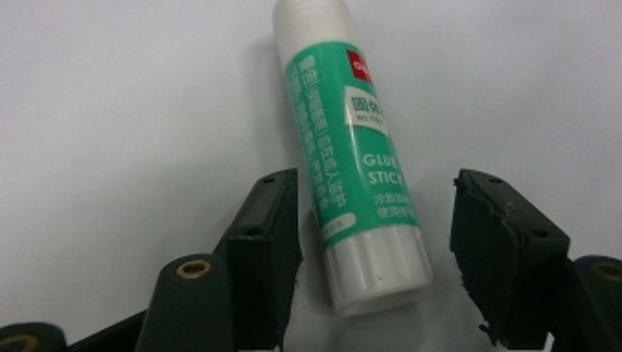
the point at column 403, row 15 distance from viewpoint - 6.3 inches
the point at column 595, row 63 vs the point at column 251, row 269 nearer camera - The point at column 251, row 269
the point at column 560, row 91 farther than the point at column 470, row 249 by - 2.4 inches
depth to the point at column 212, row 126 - 5.0 inches
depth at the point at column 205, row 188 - 4.6 inches
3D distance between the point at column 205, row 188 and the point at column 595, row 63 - 6.3 inches
